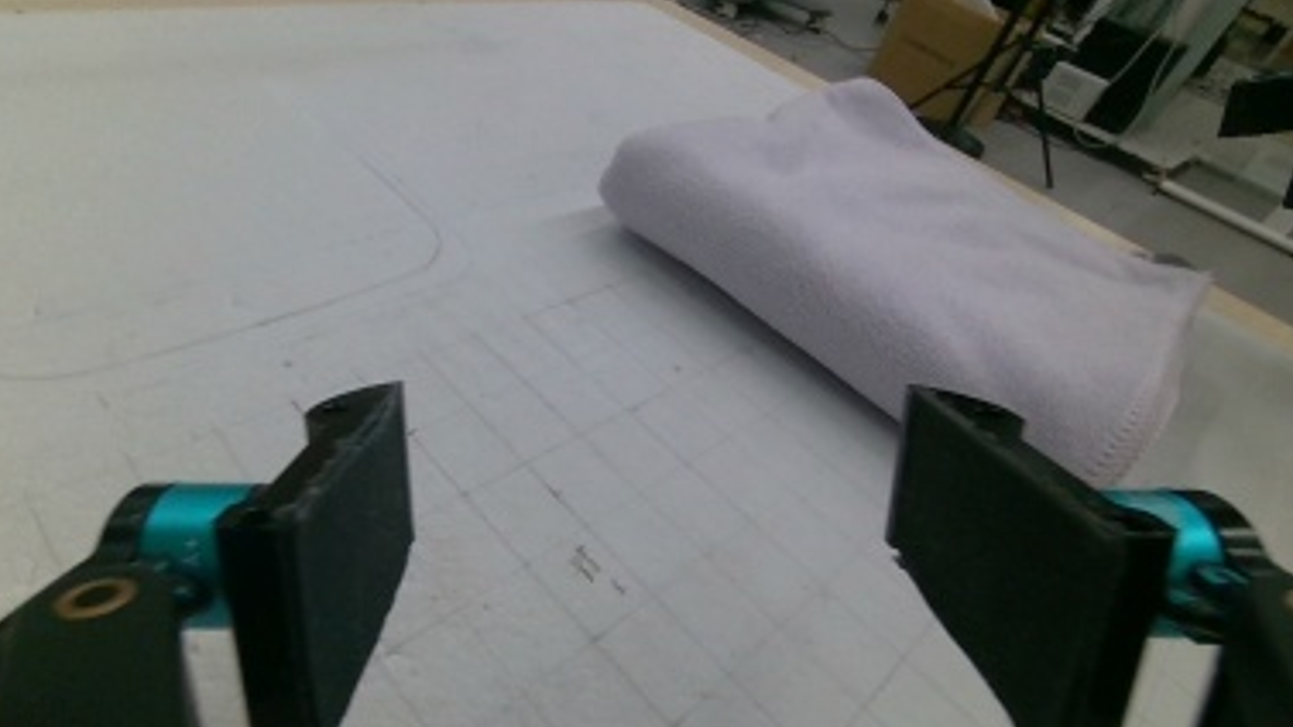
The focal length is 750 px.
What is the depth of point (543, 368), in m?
0.224
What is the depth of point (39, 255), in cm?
20.9
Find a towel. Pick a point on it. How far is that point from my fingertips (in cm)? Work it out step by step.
Where the fingertips would meet: pixel (643, 447), depth ≈ 11.4 cm
Towel: pixel (920, 276), depth ≈ 24.0 cm
Forward = object depth - fingertip depth = 24.0 - 11.4 = 12.6 cm
Right of the fingertips ≈ 10.1 cm
Down from the fingertips ≈ -4.7 cm
Total distance = √(forward² + right² + down²) = √(12.6² + 10.1² + (-4.7)²) = 16.8 cm
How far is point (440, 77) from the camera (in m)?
0.365
